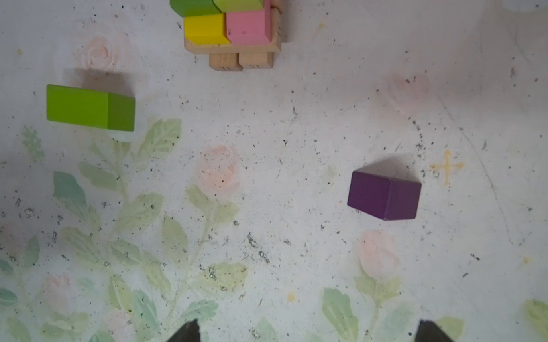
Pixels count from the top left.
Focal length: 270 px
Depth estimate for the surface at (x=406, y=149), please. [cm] 21.2
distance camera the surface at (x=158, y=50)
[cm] 26.5
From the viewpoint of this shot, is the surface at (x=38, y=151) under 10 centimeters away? no
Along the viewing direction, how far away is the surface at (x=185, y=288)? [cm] 27.5
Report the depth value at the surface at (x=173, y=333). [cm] 28.4
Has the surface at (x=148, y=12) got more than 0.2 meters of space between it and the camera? yes
